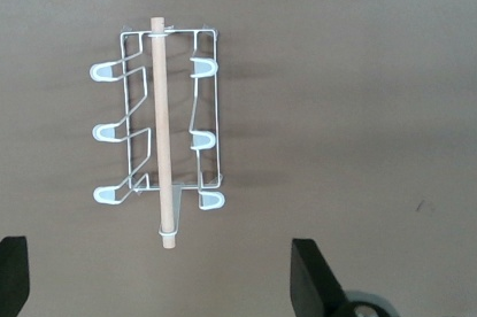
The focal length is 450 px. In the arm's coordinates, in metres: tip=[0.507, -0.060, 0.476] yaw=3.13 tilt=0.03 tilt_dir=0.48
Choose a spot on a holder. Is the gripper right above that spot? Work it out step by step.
Holder: pixel (204, 140)
Going straight down, the gripper lands at: (191, 105)
Error right in the image ≈ 0.018 m
Error up in the image ≈ -0.019 m
Image right, in the arm's axes = (cos(yaw), sin(yaw)) = (cos(3.13), sin(3.13)) = (-1.000, 0.012)
Image up, in the arm's axes = (-sin(yaw), cos(yaw)) = (-0.012, -1.000)
Move = error right * image right + error up * image up = 0.018 * (-1.000, 0.012) + (-0.019) * (-0.012, -1.000) = (-0.018, 0.019) m
Target = tip + move = (0.507, -0.060) + (-0.018, 0.019) = (0.489, -0.041) m
Distance to move = sqrt((-0.018)^2 + 0.019^2) = 0.026 m
Lined up (within 0.02 m)? 0.026 >= 0.02, so no
